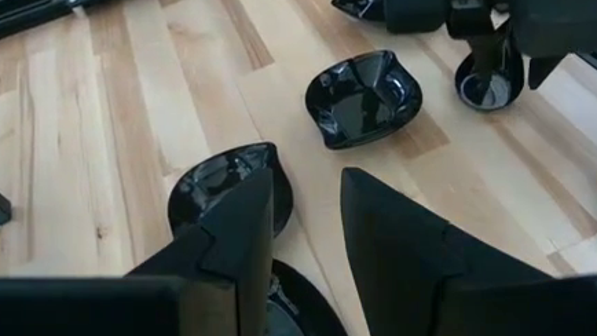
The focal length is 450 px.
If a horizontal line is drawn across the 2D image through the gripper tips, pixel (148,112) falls above it.
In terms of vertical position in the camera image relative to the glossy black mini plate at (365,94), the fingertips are further down.
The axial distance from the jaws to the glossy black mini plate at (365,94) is 247 mm.
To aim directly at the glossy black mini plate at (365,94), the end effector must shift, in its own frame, down.
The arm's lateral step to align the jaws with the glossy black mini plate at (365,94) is 67 mm to the right.
